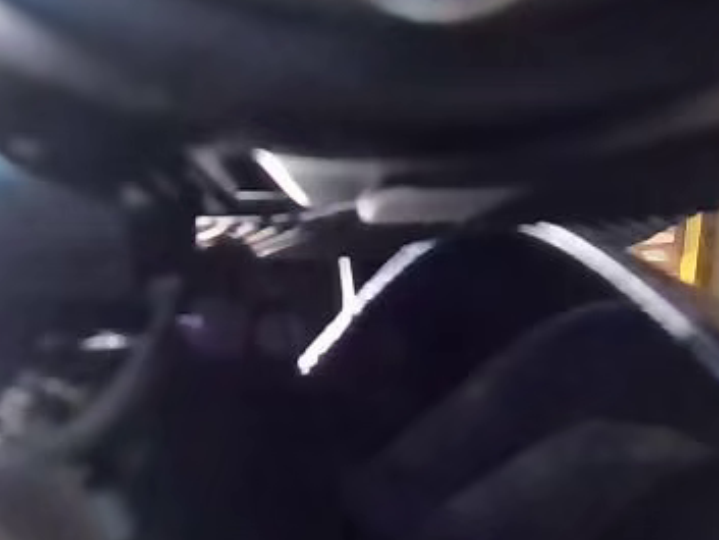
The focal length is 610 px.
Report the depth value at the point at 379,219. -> 6.5 cm.
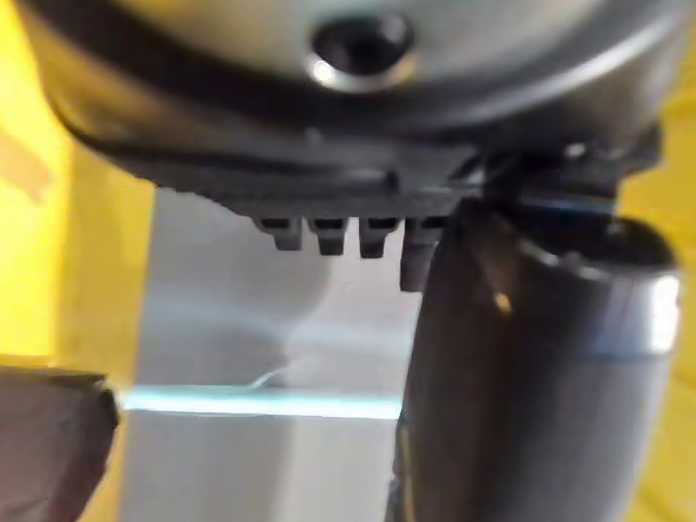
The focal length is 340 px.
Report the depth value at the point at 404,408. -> 7.6 cm.
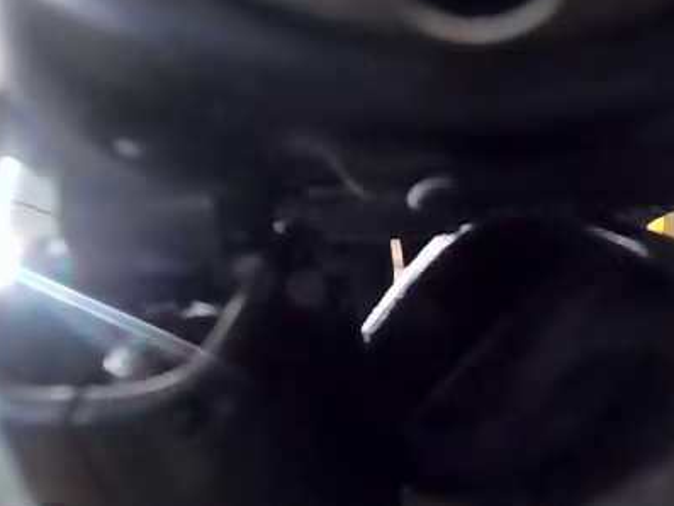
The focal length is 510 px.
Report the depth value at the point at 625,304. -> 5.9 cm.
